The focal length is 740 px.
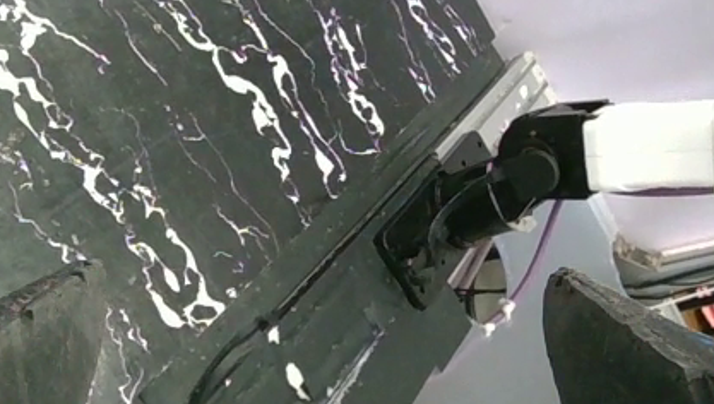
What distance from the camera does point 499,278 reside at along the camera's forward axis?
0.670 meters

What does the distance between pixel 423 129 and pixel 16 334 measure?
56.4 cm

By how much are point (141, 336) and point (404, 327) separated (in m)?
0.224

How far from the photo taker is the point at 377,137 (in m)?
0.599

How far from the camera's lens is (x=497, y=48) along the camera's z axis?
2.683ft

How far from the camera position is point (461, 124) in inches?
27.81

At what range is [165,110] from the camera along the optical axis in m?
0.448

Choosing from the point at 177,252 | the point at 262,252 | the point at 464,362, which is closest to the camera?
the point at 177,252

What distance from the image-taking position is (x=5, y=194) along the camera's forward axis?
1.183 feet

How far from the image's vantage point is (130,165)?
0.419 metres

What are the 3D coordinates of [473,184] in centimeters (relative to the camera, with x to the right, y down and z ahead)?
(9.0, -1.4, 58.0)

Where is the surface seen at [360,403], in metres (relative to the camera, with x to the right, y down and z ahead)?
(0.002, 0.135, 0.500)

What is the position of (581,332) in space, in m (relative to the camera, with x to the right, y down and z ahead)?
(0.038, 0.022, 0.129)

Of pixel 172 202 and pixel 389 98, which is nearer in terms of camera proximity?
pixel 172 202

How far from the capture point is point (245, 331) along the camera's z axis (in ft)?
1.482

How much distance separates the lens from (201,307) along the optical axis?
42.8cm

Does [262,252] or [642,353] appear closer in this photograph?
[642,353]

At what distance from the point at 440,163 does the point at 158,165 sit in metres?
0.291

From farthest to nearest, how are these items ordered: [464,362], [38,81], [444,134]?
[444,134] → [464,362] → [38,81]

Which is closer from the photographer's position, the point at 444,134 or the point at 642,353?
the point at 642,353

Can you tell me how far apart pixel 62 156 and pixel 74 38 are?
74mm

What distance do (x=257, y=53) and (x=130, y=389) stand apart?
25.1 cm

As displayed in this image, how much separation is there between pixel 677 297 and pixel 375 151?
0.454 meters
